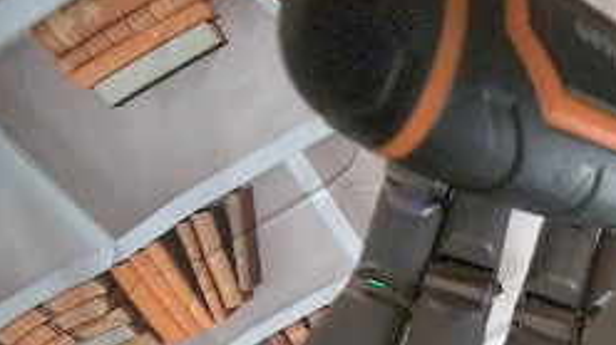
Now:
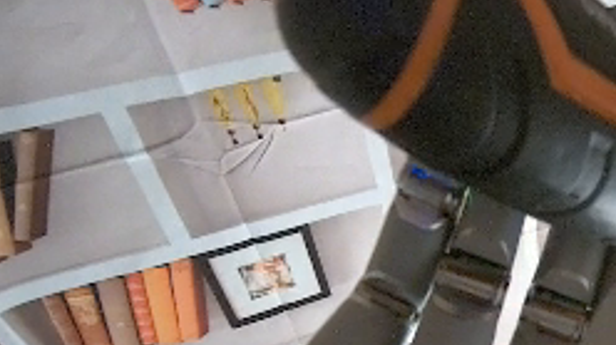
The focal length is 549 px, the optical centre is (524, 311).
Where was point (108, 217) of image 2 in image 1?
[306, 254]
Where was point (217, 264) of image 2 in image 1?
hidden
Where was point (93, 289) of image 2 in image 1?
[305, 322]
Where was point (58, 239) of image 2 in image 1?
[272, 282]
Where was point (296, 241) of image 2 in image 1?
hidden
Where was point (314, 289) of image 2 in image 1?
hidden
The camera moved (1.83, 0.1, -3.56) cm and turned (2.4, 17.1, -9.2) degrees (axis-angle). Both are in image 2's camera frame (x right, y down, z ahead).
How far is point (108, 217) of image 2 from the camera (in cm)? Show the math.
In image 1: (306, 254)
Lens distortion: small, but non-square pixels can throw off triangulation
Depth ≈ 47.7 cm
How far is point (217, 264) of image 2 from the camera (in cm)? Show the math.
In image 1: hidden, so can't triangulate
Depth ≈ 54.2 cm
